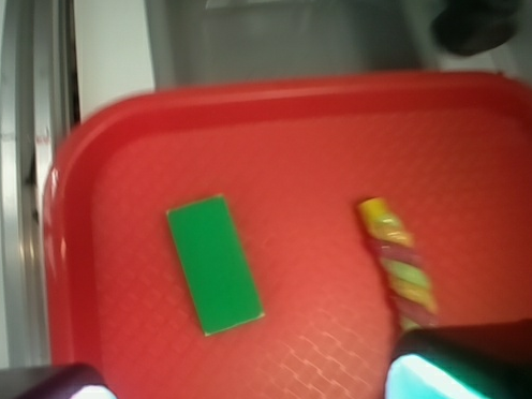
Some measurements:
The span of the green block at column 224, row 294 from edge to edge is 2.8 centimeters.
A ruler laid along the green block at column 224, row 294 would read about 5.8 centimeters.
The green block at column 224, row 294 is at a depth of 15.7 centimeters.
